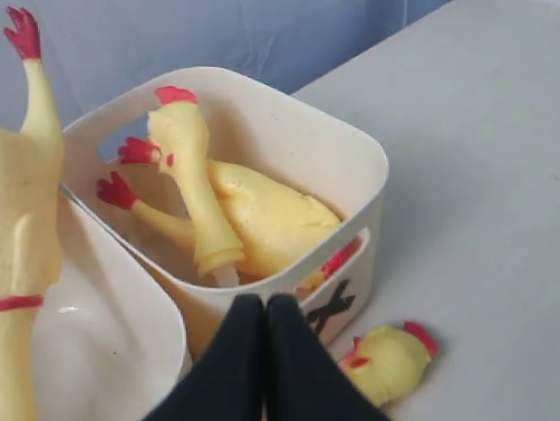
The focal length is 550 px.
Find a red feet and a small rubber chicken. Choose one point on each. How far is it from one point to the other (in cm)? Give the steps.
Red feet: pixel (25, 38), depth ~ 40.6 cm
Small rubber chicken: pixel (251, 222), depth ~ 44.3 cm
Offset across the image ~ 21.5 cm
Depth offset = 44.3 - 40.6 = 3.7 cm
Total distance = sqrt(offset across the image**2 + depth offset**2) = sqrt(21.5**2 + 3.7**2) = 21.8 cm
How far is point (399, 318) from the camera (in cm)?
44.5
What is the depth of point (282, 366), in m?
0.087
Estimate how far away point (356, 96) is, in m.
0.688
